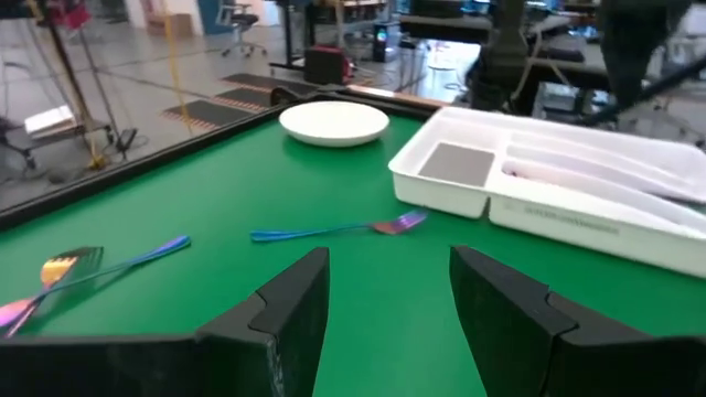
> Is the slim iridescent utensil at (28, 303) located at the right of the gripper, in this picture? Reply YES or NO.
NO
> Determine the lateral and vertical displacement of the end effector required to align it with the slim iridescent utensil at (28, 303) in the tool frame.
left: 28.7 cm / down: 12.6 cm
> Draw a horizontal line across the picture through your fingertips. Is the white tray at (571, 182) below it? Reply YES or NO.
NO
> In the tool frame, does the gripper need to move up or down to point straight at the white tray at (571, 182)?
down
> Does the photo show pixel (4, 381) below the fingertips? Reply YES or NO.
YES
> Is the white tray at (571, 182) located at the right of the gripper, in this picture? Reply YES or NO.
YES
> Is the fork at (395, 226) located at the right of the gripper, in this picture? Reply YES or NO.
YES
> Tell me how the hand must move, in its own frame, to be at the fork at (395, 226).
right: 3.5 cm / down: 11.5 cm / forward: 29.2 cm
